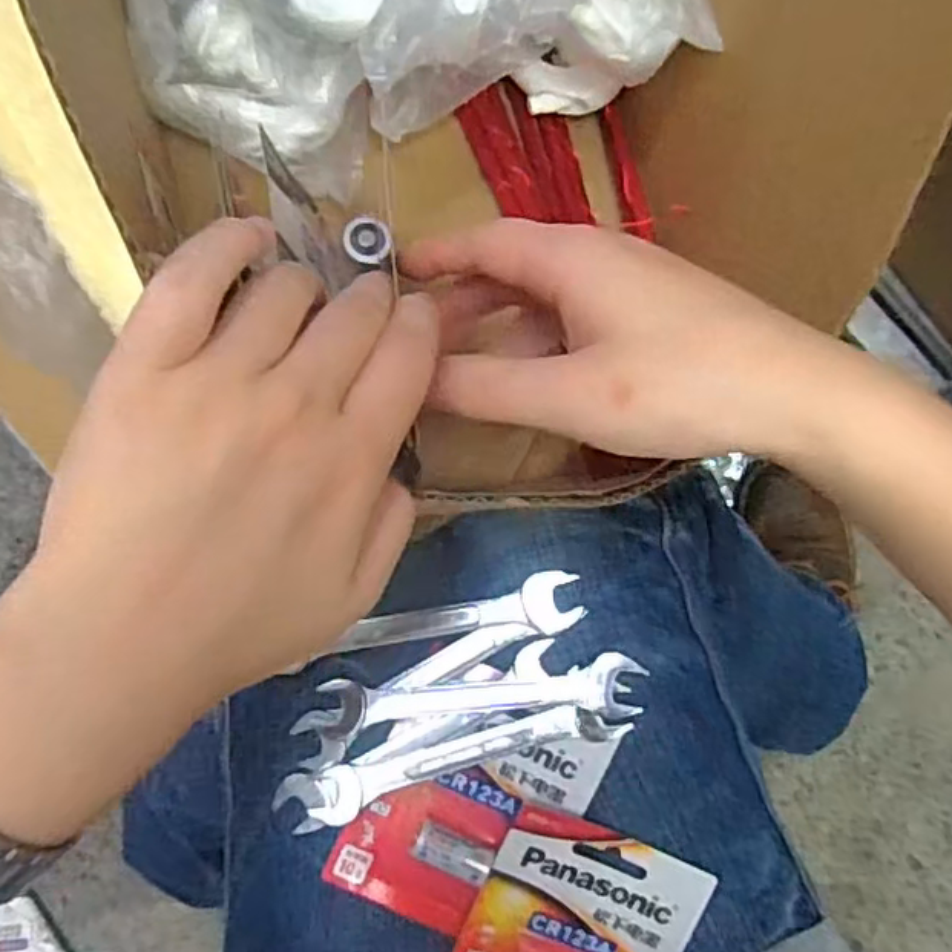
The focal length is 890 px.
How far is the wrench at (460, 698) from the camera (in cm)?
38.5
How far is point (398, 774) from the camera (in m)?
0.383
